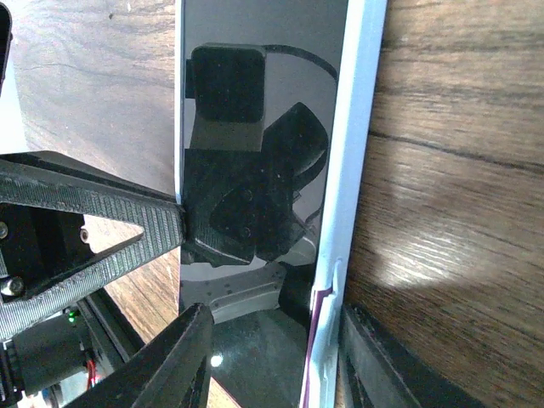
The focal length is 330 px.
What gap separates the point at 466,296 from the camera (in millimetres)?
72

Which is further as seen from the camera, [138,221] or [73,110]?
[73,110]

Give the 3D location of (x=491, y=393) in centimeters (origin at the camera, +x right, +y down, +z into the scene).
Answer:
(4.9, 4.1, 7.2)

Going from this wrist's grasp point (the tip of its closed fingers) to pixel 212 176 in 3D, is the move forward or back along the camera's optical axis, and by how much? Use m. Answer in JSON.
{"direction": "forward", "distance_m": 0.021}

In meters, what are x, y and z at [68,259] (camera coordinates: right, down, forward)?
(-0.091, 0.025, 0.148)

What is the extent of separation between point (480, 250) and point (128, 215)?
11.1 centimetres

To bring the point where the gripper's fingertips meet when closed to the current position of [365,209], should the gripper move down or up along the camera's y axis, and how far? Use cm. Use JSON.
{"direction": "up", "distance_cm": 3.3}

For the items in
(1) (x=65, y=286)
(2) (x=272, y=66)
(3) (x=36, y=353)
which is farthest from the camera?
(3) (x=36, y=353)

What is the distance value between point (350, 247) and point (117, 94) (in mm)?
169

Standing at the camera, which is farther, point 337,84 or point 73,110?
point 73,110

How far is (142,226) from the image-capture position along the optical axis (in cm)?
12.5

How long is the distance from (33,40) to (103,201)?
0.31 m

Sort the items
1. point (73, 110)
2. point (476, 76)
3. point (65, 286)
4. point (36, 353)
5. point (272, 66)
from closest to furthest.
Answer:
point (476, 76), point (272, 66), point (65, 286), point (73, 110), point (36, 353)

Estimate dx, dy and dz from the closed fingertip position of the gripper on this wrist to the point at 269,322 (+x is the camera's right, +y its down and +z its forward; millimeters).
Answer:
(-2, 4, 13)

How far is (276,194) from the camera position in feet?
0.32

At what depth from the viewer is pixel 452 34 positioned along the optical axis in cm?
6.5

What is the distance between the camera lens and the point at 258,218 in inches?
4.08

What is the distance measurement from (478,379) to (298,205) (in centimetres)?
5.8

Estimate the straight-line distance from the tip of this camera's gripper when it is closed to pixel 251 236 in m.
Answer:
0.03

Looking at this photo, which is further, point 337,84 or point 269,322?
point 269,322

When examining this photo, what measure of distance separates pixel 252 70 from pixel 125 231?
17.2cm

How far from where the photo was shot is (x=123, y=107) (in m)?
0.19

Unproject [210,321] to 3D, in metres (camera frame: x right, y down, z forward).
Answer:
(-0.017, 0.034, 0.094)

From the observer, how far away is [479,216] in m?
0.07

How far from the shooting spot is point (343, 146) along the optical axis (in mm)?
79

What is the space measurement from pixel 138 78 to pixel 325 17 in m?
0.12

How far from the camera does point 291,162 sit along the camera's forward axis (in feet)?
0.30
